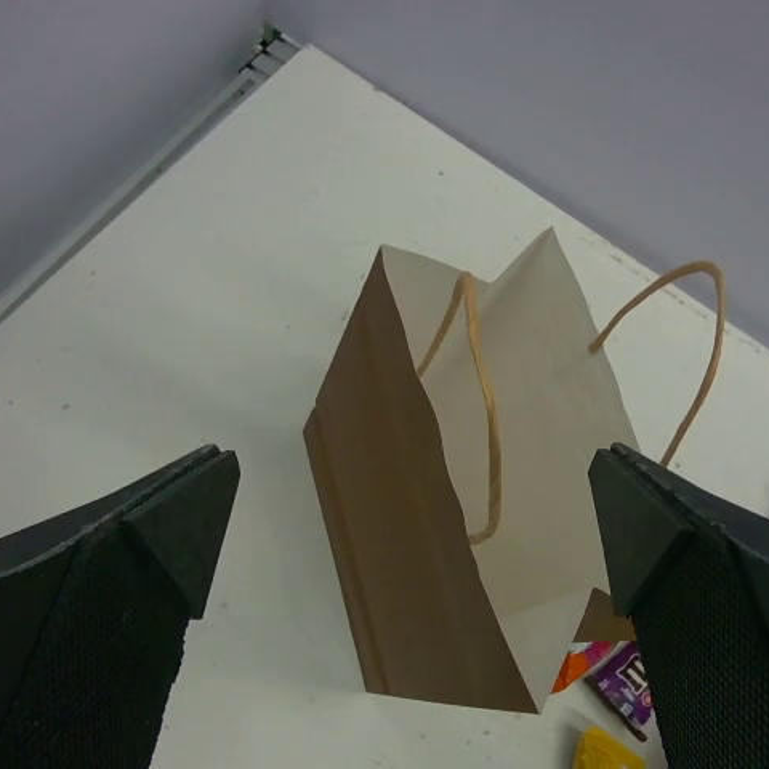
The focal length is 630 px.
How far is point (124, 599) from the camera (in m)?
0.099
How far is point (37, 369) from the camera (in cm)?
47.3
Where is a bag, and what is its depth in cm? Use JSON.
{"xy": [465, 617], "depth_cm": 27.2}
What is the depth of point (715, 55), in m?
0.525
